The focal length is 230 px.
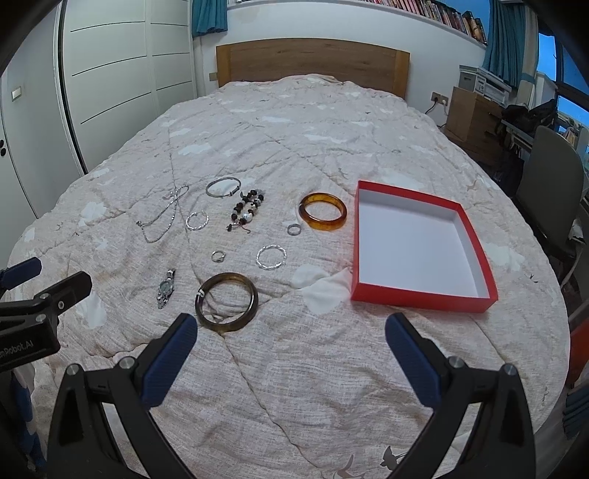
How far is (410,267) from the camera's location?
278 millimetres

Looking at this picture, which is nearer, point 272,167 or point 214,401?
point 214,401

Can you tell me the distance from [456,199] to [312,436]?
0.505 m

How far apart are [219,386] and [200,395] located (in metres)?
0.023

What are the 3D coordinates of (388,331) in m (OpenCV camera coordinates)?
(0.048, 0.041, 0.098)

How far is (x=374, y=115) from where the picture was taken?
2.869ft

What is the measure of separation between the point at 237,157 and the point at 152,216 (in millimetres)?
240

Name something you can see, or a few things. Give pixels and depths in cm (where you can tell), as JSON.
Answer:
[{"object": "red box", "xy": [420, 299], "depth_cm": 21.4}, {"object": "quilted bed", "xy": [295, 122], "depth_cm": 72.2}, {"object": "amber bangle", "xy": [323, 212]}, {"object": "dark brown bangle", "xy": [226, 302]}]

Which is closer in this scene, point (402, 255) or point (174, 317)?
point (174, 317)

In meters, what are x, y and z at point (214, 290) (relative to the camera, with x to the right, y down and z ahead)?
(-0.091, 0.050, 0.255)

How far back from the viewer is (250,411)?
0.165m

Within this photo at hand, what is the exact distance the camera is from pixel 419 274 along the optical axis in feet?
0.883

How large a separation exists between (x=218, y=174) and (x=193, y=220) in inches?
5.62

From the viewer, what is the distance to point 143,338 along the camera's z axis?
210mm

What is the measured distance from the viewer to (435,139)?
0.693 m

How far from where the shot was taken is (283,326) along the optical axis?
0.725ft

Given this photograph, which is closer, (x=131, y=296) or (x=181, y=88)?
(x=131, y=296)

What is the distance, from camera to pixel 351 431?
0.153 meters
